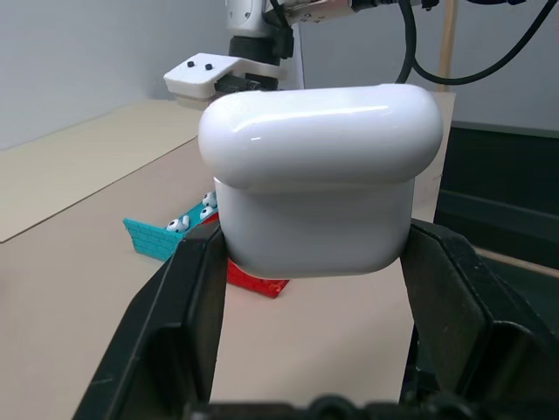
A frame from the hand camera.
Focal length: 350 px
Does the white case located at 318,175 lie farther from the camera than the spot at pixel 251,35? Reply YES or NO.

NO

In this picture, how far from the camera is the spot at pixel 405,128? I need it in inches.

2.6 in

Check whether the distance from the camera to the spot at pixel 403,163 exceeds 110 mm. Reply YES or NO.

NO

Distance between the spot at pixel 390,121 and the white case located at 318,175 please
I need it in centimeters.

1.8 cm

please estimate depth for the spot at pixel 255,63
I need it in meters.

0.280 m

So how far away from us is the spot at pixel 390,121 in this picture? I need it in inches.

2.6 in

